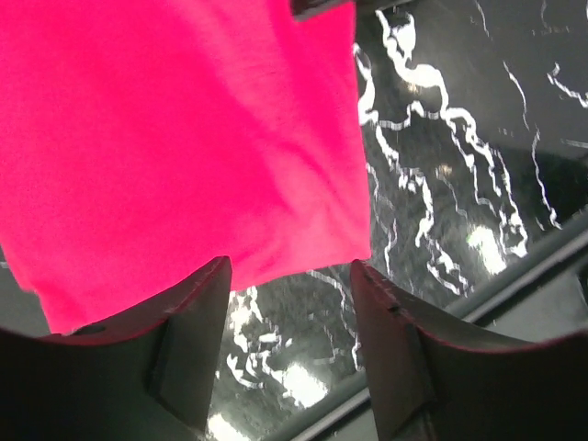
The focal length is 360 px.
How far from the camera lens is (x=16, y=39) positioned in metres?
0.177

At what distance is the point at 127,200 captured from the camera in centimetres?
20.2

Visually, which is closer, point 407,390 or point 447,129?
point 407,390

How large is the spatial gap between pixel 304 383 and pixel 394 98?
0.226 m

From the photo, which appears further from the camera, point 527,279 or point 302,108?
point 527,279

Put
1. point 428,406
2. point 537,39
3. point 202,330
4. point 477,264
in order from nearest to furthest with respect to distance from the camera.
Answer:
point 428,406 → point 202,330 → point 537,39 → point 477,264

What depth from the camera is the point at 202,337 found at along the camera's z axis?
0.109 metres

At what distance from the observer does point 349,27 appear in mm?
192

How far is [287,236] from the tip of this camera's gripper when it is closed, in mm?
79

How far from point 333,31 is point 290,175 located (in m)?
0.081

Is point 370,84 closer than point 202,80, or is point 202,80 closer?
point 202,80

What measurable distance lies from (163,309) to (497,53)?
0.264 meters

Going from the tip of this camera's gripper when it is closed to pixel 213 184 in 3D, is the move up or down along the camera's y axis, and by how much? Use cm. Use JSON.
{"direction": "up", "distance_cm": 4.2}

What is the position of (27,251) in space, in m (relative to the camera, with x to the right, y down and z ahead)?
(-0.152, 0.016, 0.200)

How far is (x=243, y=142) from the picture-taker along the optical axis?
203mm

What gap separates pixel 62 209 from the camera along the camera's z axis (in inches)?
7.78

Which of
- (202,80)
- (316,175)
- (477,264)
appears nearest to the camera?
(202,80)

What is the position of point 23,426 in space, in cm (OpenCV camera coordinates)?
(-3.4, 2.5, 4.4)

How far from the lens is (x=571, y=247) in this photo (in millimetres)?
307

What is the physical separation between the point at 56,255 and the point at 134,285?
4.6 centimetres

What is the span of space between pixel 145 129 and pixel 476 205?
23.7cm

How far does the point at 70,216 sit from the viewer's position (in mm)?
199

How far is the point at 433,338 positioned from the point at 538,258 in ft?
0.962

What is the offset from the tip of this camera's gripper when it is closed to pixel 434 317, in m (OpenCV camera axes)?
(0.036, 0.004, -0.061)

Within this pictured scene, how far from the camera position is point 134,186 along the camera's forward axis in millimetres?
201

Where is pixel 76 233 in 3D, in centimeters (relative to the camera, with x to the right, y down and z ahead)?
(-12.4, 0.6, 20.2)

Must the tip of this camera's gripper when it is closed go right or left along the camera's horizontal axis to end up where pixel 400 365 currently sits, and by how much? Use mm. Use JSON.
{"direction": "right", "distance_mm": 28}
